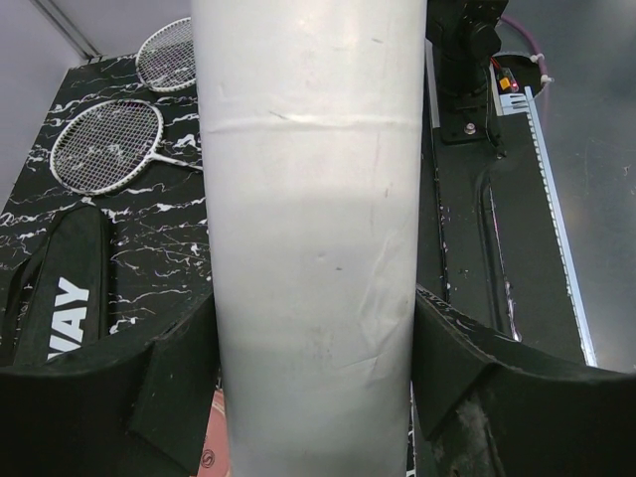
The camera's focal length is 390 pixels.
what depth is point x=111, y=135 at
It's roughly 0.70 metres from the lens.
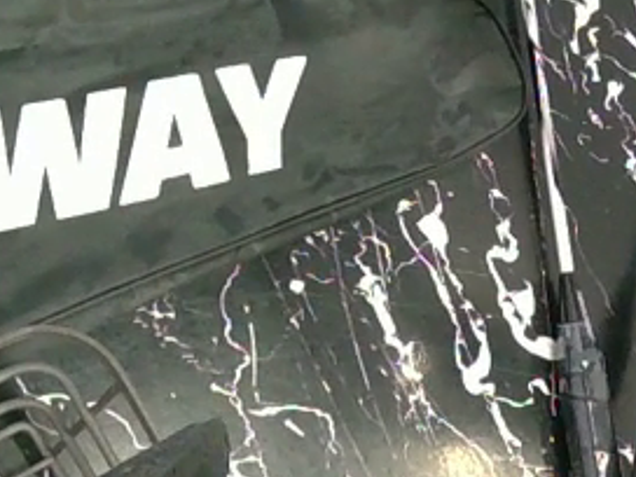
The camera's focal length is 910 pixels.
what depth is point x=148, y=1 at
It's roughly 0.44 metres from the lens.
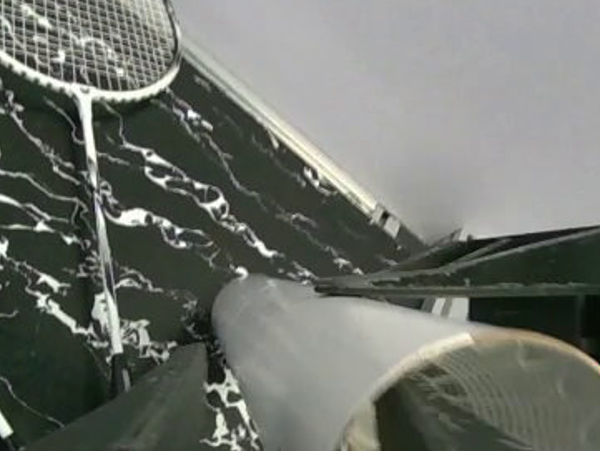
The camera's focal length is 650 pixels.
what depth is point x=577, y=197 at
It's roughly 0.65 metres from the lens.
